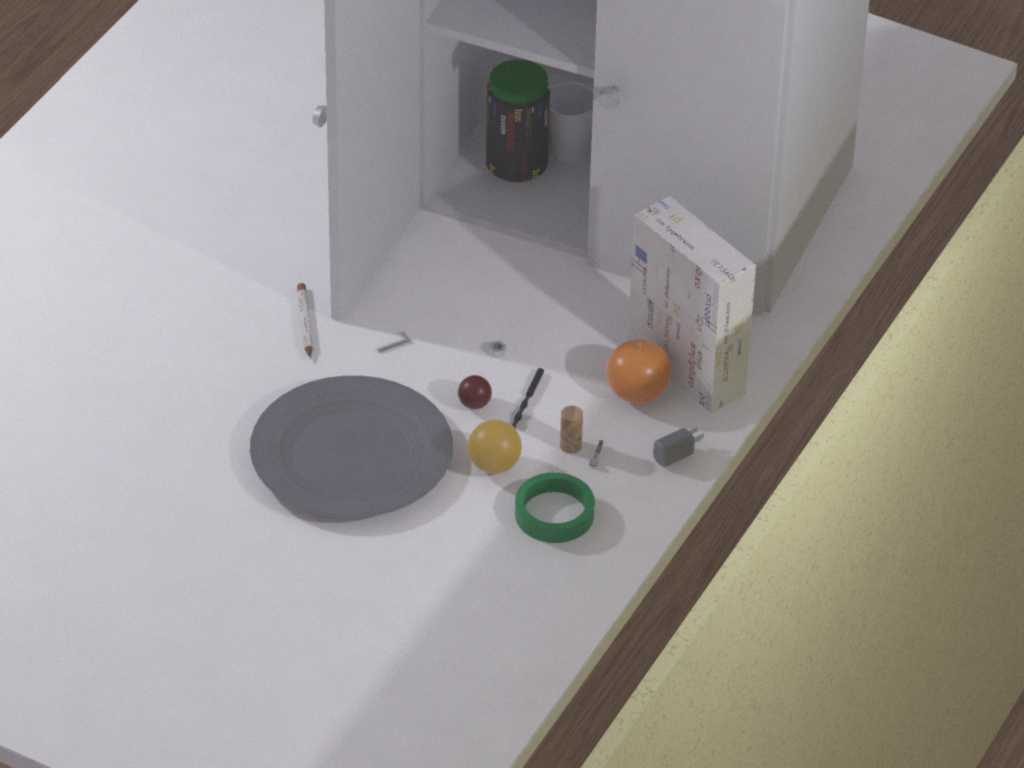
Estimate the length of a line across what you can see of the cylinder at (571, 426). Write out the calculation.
Actual size ~ 6.2 cm
Edges: (571, 405), (571, 453)
Size in pixels = 453 - 405 = 48 px
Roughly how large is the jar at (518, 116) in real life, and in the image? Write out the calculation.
Actual size ~ 16.3 cm
Edges: (518, 59), (518, 181)
Size in pixels = 181 - 59 = 122 px
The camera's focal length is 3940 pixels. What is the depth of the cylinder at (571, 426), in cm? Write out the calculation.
Depth = focal length * actual size / size in pixels = 3940 * 6.2 / 48 = 508.9 cm
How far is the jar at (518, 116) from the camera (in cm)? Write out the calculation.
Depth = focal length * actual size / size in pixels = 3940 * 16.3 / 122 = 526.4 cm
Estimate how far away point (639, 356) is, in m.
4.855
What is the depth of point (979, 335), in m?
4.825
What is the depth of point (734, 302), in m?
4.781
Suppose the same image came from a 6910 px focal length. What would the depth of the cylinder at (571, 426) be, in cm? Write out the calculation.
Depth = focal length * actual size / size in pixels = 6910 * 6.2 / 48 = 892.5 cm
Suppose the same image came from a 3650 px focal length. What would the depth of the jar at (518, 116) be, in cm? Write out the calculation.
Depth = focal length * actual size / size in pixels = 3650 * 16.3 / 122 = 487.7 cm
